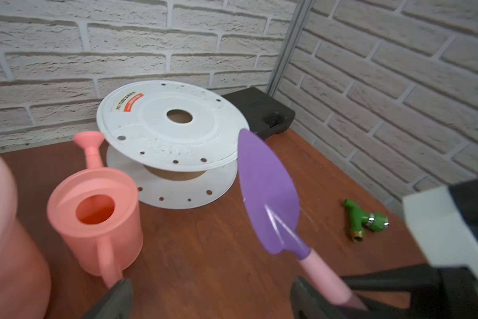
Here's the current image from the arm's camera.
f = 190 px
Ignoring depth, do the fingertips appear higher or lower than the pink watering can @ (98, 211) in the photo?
lower

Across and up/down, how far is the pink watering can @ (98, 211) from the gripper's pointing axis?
left 14.1 centimeters / down 5.9 centimeters

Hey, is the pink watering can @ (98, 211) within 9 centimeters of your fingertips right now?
no

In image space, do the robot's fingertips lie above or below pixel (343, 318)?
above

